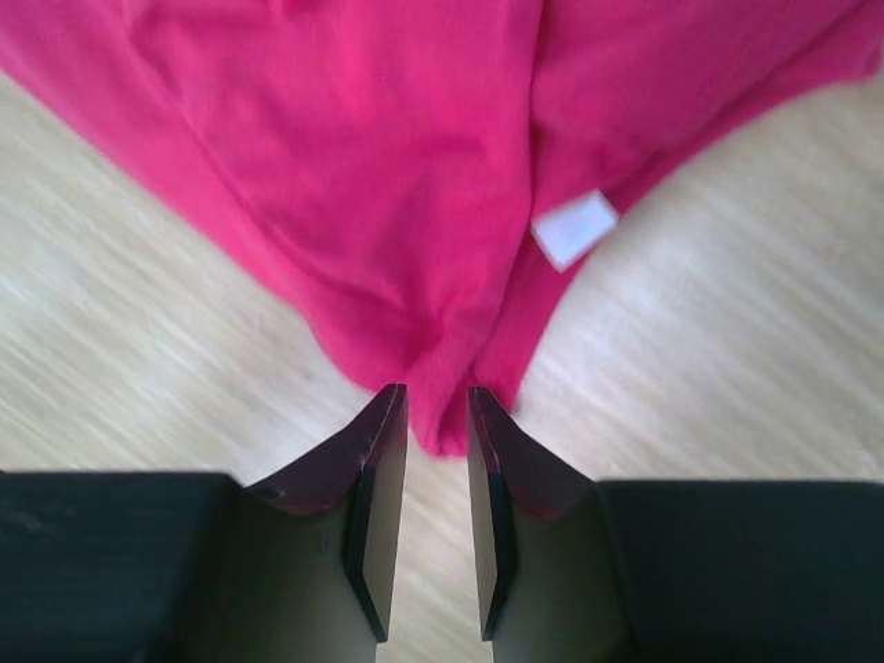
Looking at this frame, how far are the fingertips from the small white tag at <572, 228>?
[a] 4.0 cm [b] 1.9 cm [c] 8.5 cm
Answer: [c] 8.5 cm
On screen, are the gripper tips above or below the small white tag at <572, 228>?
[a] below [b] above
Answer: [a] below
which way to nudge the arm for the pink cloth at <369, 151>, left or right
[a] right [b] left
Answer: [b] left
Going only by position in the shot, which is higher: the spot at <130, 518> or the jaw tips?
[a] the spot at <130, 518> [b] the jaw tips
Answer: [b] the jaw tips
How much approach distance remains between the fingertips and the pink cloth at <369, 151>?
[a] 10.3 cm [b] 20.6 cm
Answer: [a] 10.3 cm
